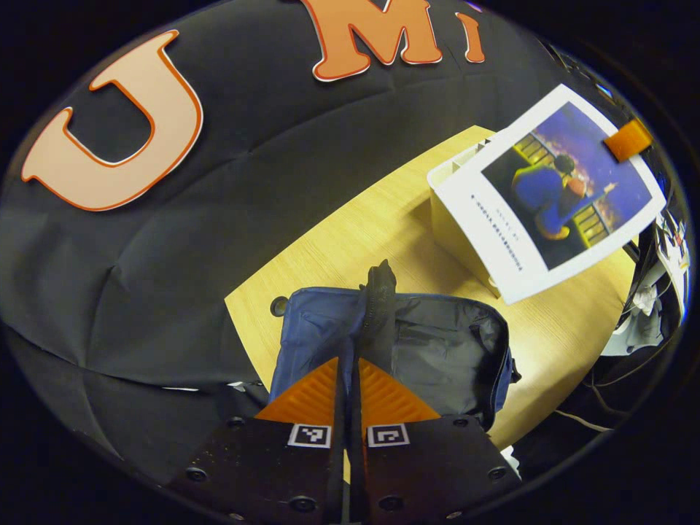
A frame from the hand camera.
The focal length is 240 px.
- distance from camera to point (179, 404): 14.5 inches.
- distance from camera to point (348, 260): 21.5 inches.
- distance from camera to point (410, 401): 3.4 inches.
- distance from camera to point (437, 170): 14.3 inches.
